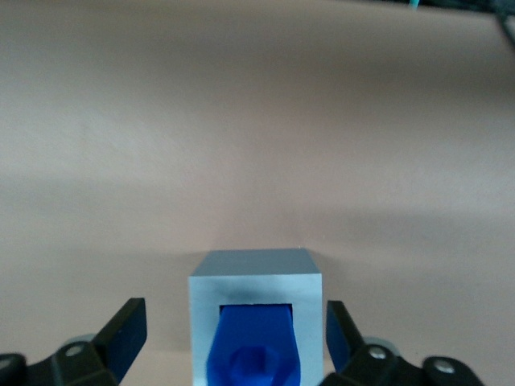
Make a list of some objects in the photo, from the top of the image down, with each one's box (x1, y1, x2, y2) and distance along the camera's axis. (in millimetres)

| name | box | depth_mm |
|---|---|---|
| light blue box | [189, 248, 323, 386] | 215 |
| blue plastic part | [207, 305, 300, 386] | 166 |

